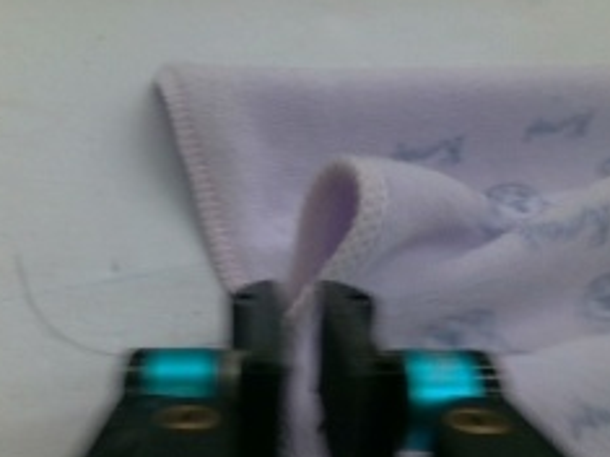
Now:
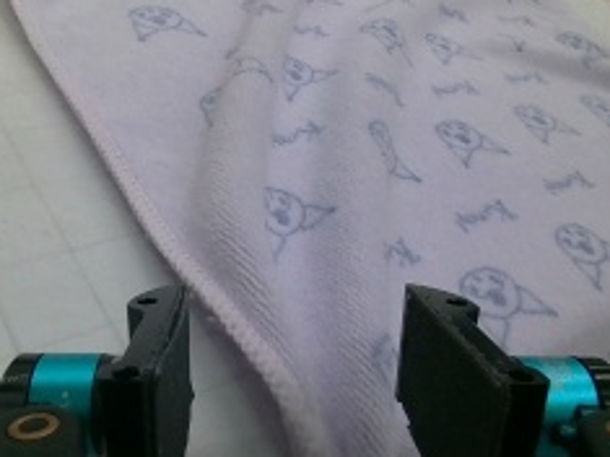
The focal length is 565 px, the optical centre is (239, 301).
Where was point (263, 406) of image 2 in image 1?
moved
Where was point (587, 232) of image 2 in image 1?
out of view
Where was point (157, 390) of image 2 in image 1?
on the gripper
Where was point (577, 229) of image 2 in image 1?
out of view
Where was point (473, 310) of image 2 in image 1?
on the gripper
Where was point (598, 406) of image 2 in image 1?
on the gripper
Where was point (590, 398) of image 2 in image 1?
on the gripper
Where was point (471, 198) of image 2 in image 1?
out of view
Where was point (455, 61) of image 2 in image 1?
out of view
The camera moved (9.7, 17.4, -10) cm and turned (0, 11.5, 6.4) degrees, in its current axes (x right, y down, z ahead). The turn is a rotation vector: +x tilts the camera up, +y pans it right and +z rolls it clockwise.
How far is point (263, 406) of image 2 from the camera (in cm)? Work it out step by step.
Same point in image 1: it moved, so can't triangulate
Depth ≈ 10.5 cm
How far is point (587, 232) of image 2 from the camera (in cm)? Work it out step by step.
Same point in image 1: out of view, so can't triangulate
Depth ≈ 20.3 cm
